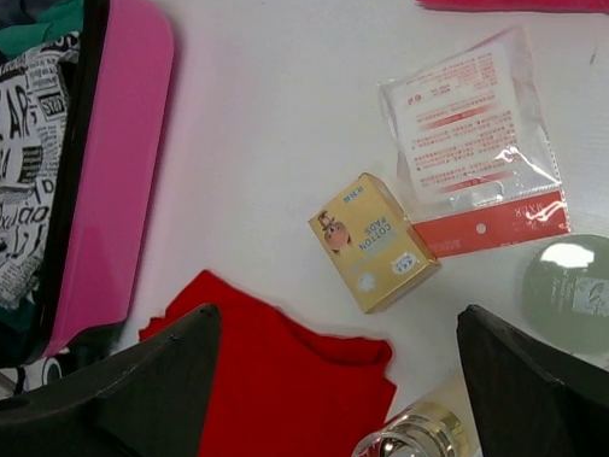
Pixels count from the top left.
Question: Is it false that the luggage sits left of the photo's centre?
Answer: No.

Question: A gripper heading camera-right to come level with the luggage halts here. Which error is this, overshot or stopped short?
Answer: Overshot.

